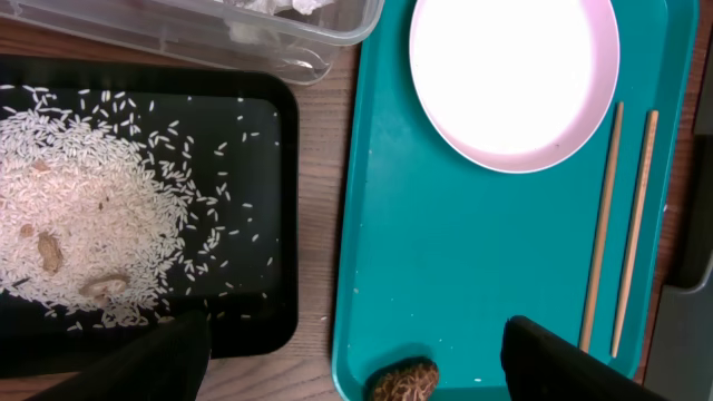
- how much to nudge the hand left or right for the teal tray @ (469, 237)
- Right 9.6 centimetres
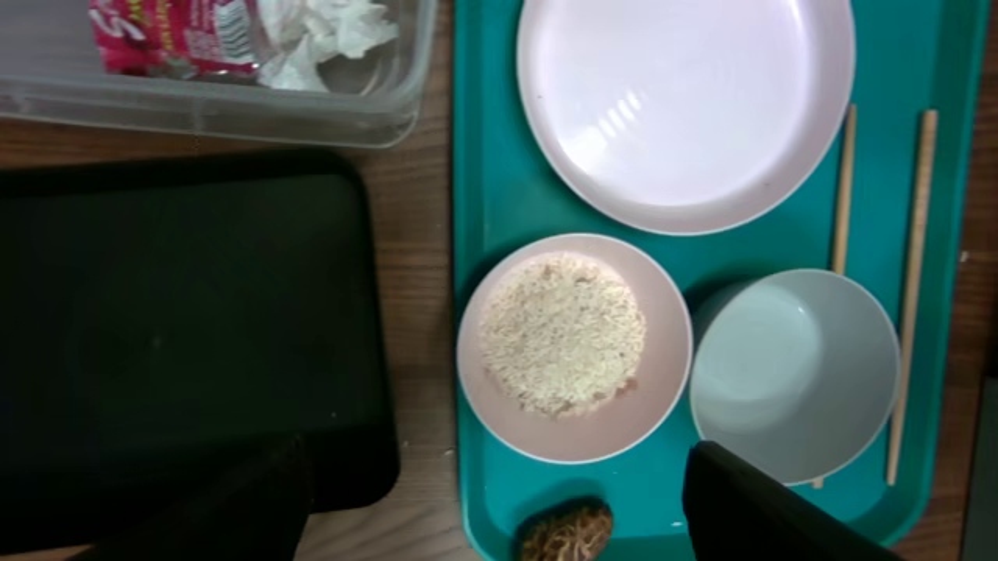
- how much to nudge the hand left or right for the round white plate @ (683, 92)
- Right 10.4 centimetres
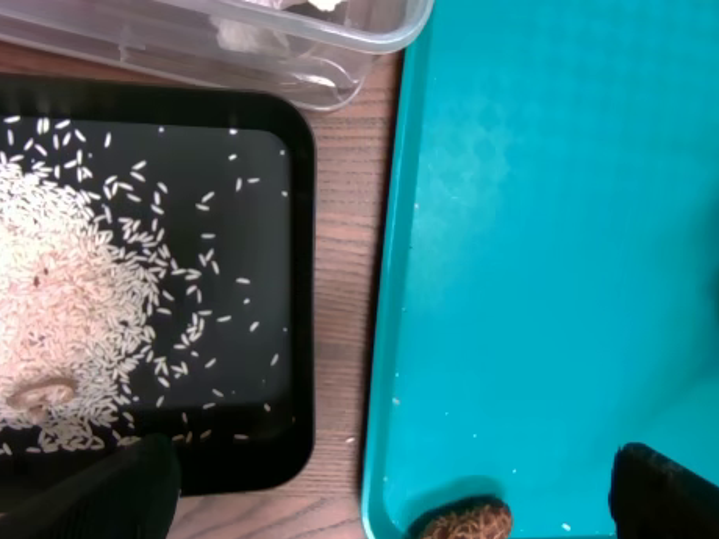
- how much to nudge the hand left or right for the teal tray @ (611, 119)
- Right 12.9 centimetres
